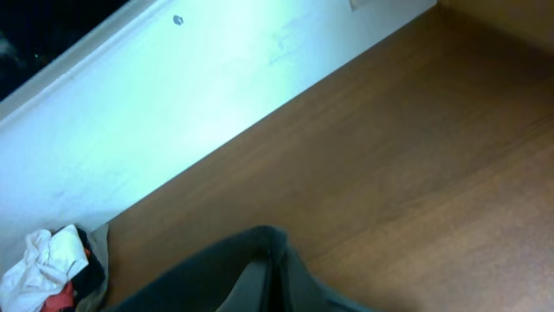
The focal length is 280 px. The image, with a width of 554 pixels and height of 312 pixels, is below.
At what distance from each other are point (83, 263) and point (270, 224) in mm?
489

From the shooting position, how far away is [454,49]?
2.101 ft

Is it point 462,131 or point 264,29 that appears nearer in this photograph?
point 462,131

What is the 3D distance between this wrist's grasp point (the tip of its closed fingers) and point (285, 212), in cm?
52.4

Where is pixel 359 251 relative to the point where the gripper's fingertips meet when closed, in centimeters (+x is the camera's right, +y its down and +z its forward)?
(15.4, 14.0, 41.1)

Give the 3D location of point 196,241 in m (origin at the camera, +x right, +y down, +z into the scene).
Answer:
(-0.186, 0.207, 0.672)

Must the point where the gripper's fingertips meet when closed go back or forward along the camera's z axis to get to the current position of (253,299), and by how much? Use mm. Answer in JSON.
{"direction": "back", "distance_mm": 36}

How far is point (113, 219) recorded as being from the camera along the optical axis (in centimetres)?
84.4

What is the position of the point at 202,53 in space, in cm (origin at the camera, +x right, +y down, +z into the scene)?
(-15.5, -22.0, 60.7)

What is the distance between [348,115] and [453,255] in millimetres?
358

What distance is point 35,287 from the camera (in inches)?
25.71

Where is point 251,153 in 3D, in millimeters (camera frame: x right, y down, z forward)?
(-61, -3, 741)

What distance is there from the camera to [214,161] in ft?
2.578

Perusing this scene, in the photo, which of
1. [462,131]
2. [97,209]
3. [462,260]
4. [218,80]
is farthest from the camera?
[97,209]

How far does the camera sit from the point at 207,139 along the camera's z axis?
776 mm

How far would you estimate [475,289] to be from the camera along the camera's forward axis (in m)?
0.411

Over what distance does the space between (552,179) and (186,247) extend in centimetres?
71.7

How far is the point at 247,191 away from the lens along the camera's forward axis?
685 mm

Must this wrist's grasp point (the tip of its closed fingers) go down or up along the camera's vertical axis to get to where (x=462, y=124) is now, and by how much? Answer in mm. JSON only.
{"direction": "up", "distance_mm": 95}

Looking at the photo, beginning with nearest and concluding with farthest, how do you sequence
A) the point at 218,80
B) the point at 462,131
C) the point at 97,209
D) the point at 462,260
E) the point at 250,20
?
the point at 462,260
the point at 462,131
the point at 250,20
the point at 218,80
the point at 97,209

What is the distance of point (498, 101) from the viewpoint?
538 millimetres

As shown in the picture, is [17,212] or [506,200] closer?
[506,200]

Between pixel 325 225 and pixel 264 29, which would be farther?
pixel 264 29

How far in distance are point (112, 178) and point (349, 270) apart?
0.636m

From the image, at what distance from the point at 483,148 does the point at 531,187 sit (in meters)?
0.094

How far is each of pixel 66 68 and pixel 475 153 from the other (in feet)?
2.579

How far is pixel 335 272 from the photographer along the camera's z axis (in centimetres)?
50.5
